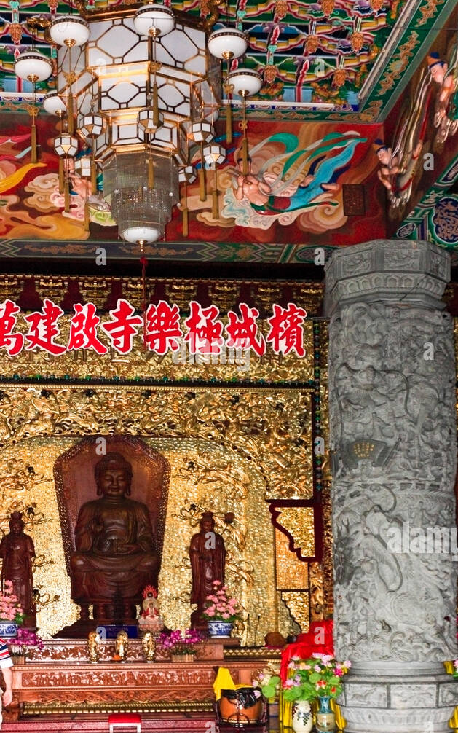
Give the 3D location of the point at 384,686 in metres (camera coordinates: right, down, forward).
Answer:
(1.15, 2.36, 8.35)

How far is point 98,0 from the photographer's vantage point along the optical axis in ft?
25.6

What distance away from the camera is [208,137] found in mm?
7032

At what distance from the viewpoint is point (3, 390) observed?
1181 centimetres

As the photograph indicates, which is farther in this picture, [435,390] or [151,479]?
[151,479]

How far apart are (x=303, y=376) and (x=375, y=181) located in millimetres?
3202

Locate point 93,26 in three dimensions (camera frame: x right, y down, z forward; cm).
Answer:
(-83, -208, 697)

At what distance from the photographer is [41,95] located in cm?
900

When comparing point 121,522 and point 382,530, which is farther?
point 121,522

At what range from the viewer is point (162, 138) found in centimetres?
697

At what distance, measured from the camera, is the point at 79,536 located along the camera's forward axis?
11916 millimetres

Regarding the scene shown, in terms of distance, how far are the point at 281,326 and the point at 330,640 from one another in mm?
3190

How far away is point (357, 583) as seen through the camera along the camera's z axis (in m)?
8.73

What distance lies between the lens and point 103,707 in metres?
10.0

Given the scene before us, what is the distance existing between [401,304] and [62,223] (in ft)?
9.19

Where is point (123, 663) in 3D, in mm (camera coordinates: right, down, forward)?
(-953, 2678, 10176)

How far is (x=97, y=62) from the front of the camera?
22.7ft

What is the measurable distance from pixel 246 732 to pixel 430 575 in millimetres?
1924

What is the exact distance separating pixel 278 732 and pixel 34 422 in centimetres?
414

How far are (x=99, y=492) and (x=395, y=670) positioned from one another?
4.65m
